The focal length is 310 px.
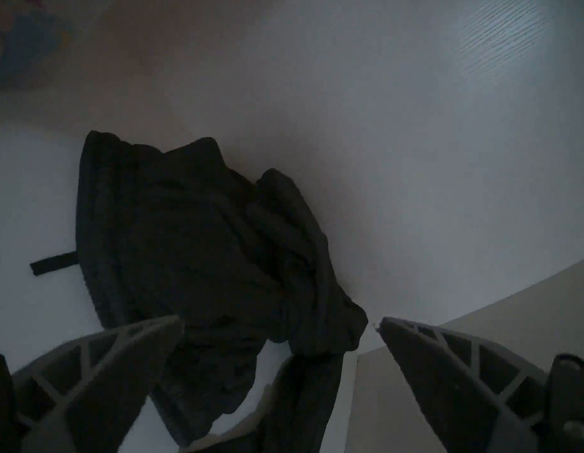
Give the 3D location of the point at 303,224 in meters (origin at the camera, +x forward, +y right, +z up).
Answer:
(0.331, 0.013, 0.002)

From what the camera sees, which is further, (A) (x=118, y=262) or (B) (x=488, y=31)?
(B) (x=488, y=31)

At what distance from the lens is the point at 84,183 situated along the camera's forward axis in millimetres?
243

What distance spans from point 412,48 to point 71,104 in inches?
14.49

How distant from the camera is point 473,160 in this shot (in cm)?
35.1

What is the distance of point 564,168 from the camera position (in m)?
0.32

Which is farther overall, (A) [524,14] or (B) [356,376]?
(B) [356,376]

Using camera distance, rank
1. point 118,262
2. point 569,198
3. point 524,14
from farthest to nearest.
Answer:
point 569,198 > point 524,14 > point 118,262

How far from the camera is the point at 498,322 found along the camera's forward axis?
0.37m

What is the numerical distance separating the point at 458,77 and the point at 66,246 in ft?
1.35

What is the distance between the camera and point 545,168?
0.33 meters

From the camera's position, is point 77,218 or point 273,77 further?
point 273,77

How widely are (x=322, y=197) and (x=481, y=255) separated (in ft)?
0.73

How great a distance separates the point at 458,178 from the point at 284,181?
21.1 centimetres

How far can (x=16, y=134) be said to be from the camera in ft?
0.70

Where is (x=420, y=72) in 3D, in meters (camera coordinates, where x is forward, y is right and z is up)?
(0.335, 0.146, 0.175)

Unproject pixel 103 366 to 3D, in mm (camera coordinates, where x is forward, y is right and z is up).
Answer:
(66, -45, -33)

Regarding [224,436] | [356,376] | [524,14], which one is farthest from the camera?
[356,376]

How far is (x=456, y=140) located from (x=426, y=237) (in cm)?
12.7

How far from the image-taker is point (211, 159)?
288mm

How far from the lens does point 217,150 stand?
0.30 m

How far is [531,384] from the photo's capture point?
6.0cm

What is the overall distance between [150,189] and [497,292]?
0.44 meters
